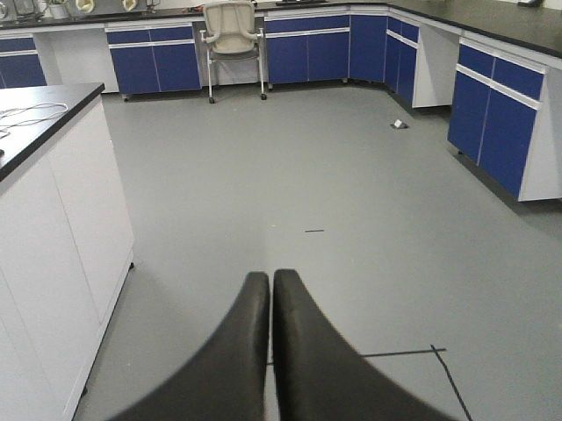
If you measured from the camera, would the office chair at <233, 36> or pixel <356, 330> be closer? pixel <356, 330>
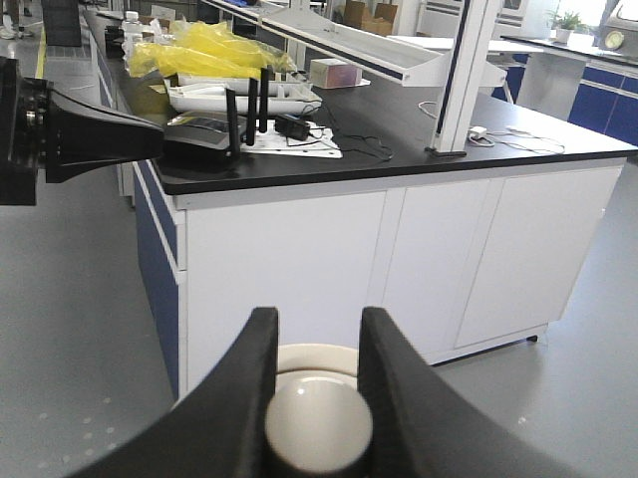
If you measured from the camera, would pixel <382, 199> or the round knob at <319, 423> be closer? the round knob at <319, 423>
